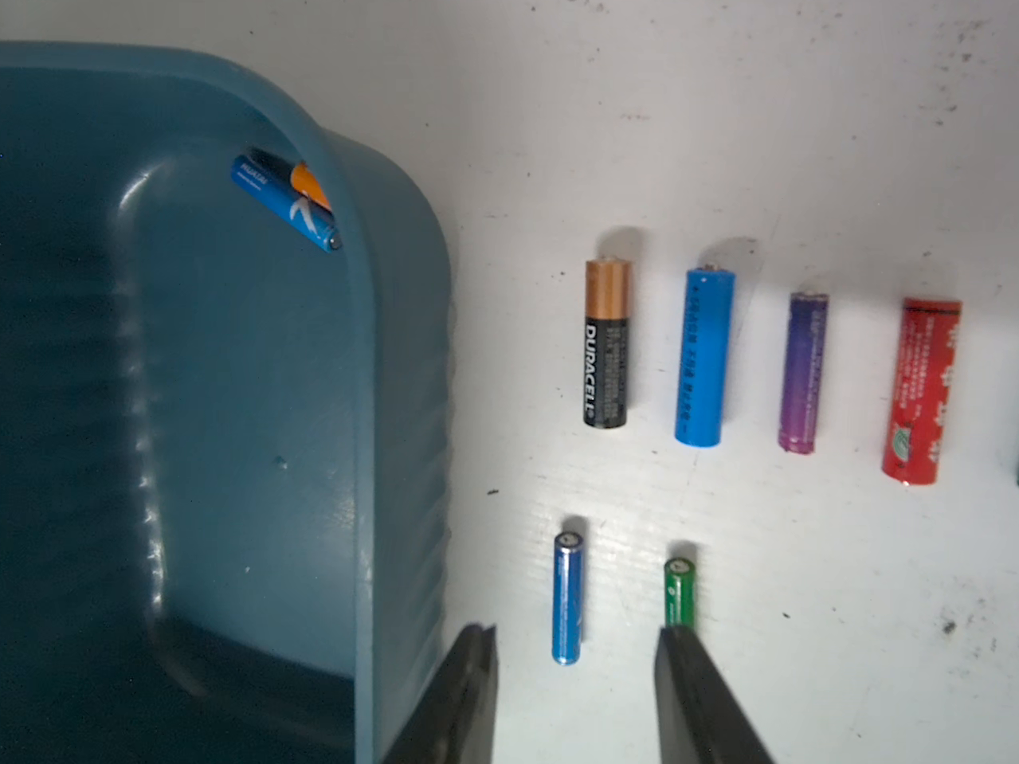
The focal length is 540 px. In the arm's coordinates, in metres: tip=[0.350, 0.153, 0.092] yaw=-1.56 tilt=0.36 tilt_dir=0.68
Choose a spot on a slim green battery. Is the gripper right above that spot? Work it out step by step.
Slim green battery: pixel (679, 590)
Where the gripper would land: (624, 466)
Gap right in the picture ~ 0.020 m
Gap up in the picture ~ -0.035 m
Picture right, in the arm's axes = (cos(yaw), sin(yaw)) = (cos(-1.56), sin(-1.56)) = (0.011, -1.000)
Picture up, in the arm's axes = (-sin(yaw), cos(yaw)) = (1.000, 0.011)
Move = gap right * picture right + gap up * picture up = 0.020 * (0.011, -1.000) + (-0.035) * (1.000, 0.011) = (-0.035, -0.020) m
New position = tip + move = (0.350, 0.153) + (-0.035, -0.020) = (0.315, 0.133) m
Distance to move = sqrt((-0.035)**2 + (-0.020)**2) = 0.040 m
Lined up (within 0.02 m)? 0.040 >= 0.02, so no
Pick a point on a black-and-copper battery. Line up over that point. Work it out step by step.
Black-and-copper battery: pixel (607, 342)
Where the gripper would land: (624, 466)
Gap right in the picture ~ -0.005 m
Gap up in the picture ~ 0.041 m
Picture right, in the arm's axes = (cos(yaw), sin(yaw)) = (cos(-1.56), sin(-1.56)) = (0.011, -1.000)
Picture up, in the arm's axes = (-sin(yaw), cos(yaw)) = (1.000, 0.011)
Move = gap right * picture right + gap up * picture up = -0.005 * (0.011, -1.000) + 0.041 * (1.000, 0.011) = (0.041, 0.005) m
New position = tip + move = (0.350, 0.153) + (0.041, 0.005) = (0.391, 0.158) m
Distance to move = sqrt(0.041**2 + 0.005**2) = 0.041 m
Lined up to begin with (within 0.02 m)? 0.041 >= 0.02, so no
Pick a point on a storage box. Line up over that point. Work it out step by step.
Storage box: pixel (46, 413)
Where the gripper would land: (624, 466)
Gap right in the picture ~ -0.208 m
Gap up in the picture ~ 0.009 m
Picture right, in the arm's axes = (cos(yaw), sin(yaw)) = (cos(-1.56), sin(-1.56)) = (0.011, -1.000)
Picture up, in the arm's axes = (-sin(yaw), cos(yaw)) = (1.000, 0.011)
Move = gap right * picture right + gap up * picture up = -0.208 * (0.011, -1.000) + 0.009 * (1.000, 0.011) = (0.007, 0.208) m
New position = tip + move = (0.350, 0.153) + (0.007, 0.208) = (0.357, 0.361) m
Distance to move = sqrt(0.007**2 + 0.208**2) = 0.208 m
Lined up to begin with (within 0.02 m)? 0.208 >= 0.02, so no
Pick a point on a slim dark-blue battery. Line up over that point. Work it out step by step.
Slim dark-blue battery: pixel (566, 597)
Where the gripper would land: (624, 466)
Gap right in the picture ~ -0.018 m
Gap up in the picture ~ -0.043 m
Picture right, in the arm's axes = (cos(yaw), sin(yaw)) = (cos(-1.56), sin(-1.56)) = (0.011, -1.000)
Picture up, in the arm's axes = (-sin(yaw), cos(yaw)) = (1.000, 0.011)
Move = gap right * picture right + gap up * picture up = -0.018 * (0.011, -1.000) + (-0.043) * (1.000, 0.011) = (-0.043, 0.018) m
New position = tip + move = (0.350, 0.153) + (-0.043, 0.018) = (0.307, 0.171) m
Distance to move = sqrt((-0.043)**2 + 0.018**2) = 0.047 m
Lined up to begin with (within 0.02 m)? 0.047 >= 0.02, so no
